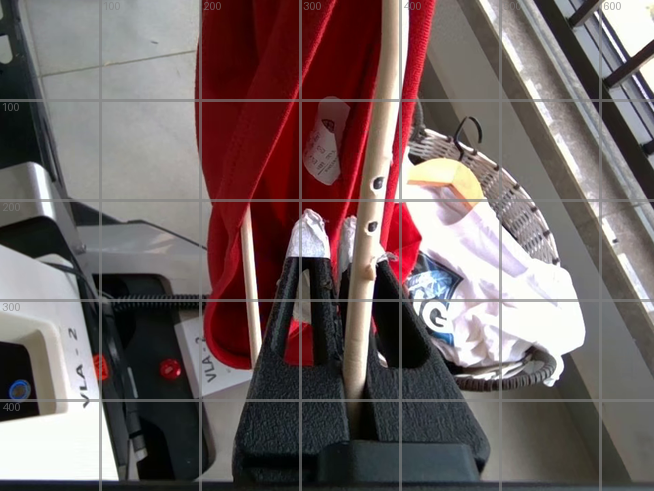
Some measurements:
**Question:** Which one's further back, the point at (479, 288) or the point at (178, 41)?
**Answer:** The point at (178, 41).

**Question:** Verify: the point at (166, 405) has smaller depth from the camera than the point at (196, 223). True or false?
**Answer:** True.

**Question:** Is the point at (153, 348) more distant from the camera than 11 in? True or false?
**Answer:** True.

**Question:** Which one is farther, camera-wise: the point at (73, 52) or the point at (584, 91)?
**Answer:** The point at (73, 52).

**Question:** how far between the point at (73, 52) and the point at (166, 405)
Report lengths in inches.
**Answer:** 33.2 in.

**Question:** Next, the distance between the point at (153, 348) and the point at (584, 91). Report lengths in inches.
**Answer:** 32.7 in.

